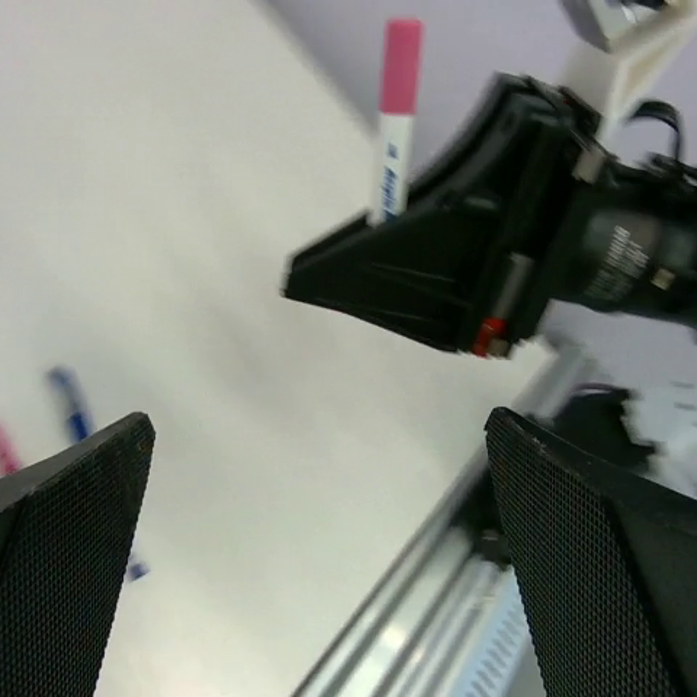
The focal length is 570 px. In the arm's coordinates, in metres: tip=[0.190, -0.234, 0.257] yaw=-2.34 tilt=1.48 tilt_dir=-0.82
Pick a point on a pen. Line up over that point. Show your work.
Pen: pixel (402, 32)
Spot straight below the gripper: (105, 590)
Gap right in the picture ~ 0.008 m
Gap up in the picture ~ 0.129 m
Picture right, in the arm's axes = (cos(yaw), sin(yaw)) = (cos(-2.34), sin(-2.34)) = (-0.696, -0.718)
Picture up, in the arm's axes = (-sin(yaw), cos(yaw)) = (0.718, -0.696)
Move = gap right * picture right + gap up * picture up = 0.008 * (-0.696, -0.718) + 0.129 * (0.718, -0.696) = (0.087, -0.096) m
Goal = tip + move = (0.190, -0.234) + (0.087, -0.096) = (0.277, -0.330) m
Distance to move = sqrt(0.087**2 + (-0.096)**2) = 0.130 m
Lined up before moving (within 0.02 m)? 0.130 >= 0.02, so no
